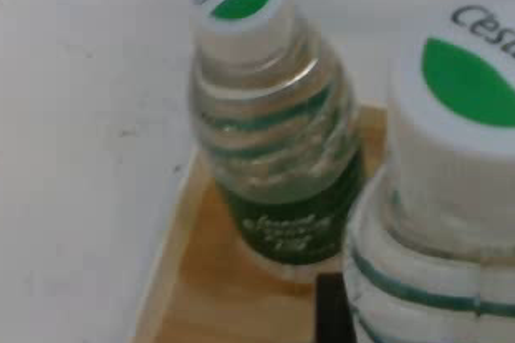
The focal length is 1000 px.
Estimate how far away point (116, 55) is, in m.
0.52
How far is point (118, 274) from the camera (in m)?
0.47
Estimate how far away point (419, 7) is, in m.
0.51
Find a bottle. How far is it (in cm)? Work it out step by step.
Position in the image: (270, 96)
Opposite edges: (201, 148), (347, 83)
Span in the image = sqrt((347 - 201)^2 + (148 - 83)^2) = 160 px
Real span ≈ 5.6 cm
Depth = focal length * real span / span in the image = 1000 * 5.6 / 160 = 35.0 cm
